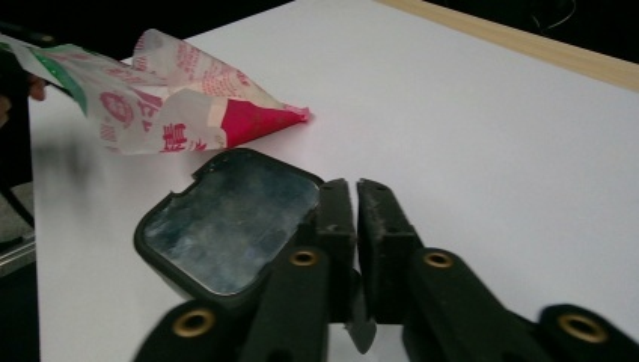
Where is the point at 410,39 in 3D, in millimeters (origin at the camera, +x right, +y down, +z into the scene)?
(118, -181, 421)

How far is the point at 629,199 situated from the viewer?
227 millimetres

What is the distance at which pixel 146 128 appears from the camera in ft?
0.68

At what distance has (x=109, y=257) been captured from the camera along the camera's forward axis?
0.797 feet

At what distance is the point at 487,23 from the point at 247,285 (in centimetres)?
50.0

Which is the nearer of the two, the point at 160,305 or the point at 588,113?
the point at 160,305

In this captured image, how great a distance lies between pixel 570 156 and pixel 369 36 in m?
0.28

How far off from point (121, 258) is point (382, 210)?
0.755ft

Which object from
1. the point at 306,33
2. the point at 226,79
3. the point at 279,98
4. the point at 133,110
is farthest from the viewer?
the point at 306,33

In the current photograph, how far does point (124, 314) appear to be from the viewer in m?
0.21

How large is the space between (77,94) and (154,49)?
5.1 cm

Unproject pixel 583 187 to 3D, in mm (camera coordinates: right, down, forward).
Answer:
(194, 5, 238)

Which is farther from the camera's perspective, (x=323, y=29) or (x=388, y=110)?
(x=323, y=29)

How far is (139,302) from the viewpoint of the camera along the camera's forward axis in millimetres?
216

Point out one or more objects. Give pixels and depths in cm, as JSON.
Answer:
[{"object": "black lid", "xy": [226, 227], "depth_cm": 13.9}]

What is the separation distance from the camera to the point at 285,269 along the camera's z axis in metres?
0.07

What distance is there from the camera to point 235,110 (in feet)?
0.88

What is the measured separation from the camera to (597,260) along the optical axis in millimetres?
201
